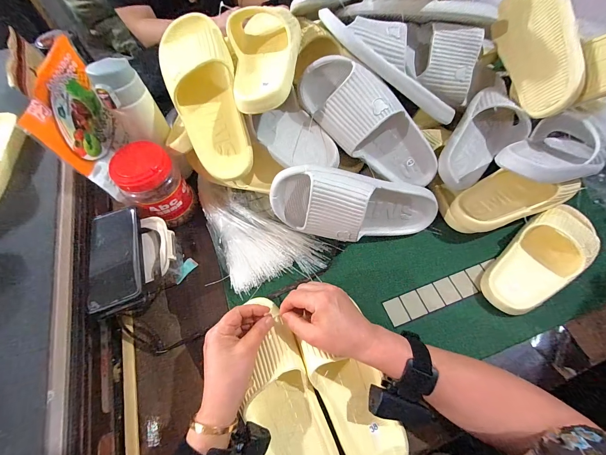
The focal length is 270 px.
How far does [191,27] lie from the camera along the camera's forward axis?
396 millimetres

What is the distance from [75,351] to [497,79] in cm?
85.8

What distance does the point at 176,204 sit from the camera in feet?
1.505

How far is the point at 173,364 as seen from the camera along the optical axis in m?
0.399

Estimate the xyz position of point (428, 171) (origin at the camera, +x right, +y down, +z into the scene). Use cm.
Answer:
(21.9, -9.7, 46.9)

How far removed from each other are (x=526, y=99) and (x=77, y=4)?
2.433m

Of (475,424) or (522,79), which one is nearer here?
(475,424)

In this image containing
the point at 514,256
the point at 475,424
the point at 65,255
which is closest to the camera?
the point at 475,424

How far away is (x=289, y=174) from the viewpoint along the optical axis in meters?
0.388

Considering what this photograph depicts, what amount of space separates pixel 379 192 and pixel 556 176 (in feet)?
0.808

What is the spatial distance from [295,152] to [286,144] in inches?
0.78

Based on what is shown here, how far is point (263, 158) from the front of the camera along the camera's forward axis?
48.1cm

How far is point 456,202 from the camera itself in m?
0.465

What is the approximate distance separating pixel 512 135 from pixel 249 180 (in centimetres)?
53.4

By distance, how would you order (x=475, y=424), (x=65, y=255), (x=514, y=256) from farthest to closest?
1. (x=514, y=256)
2. (x=65, y=255)
3. (x=475, y=424)

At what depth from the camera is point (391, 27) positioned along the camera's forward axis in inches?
15.37

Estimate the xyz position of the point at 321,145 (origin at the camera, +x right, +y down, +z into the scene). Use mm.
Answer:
(29, -129, 425)

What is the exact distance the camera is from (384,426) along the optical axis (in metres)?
0.342

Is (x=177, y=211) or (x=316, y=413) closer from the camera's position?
(x=316, y=413)

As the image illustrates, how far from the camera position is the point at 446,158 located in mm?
455

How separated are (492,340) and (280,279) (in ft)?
1.110

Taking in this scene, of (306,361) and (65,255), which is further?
(65,255)

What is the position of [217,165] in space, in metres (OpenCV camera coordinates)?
(-0.131, -0.095, 0.413)
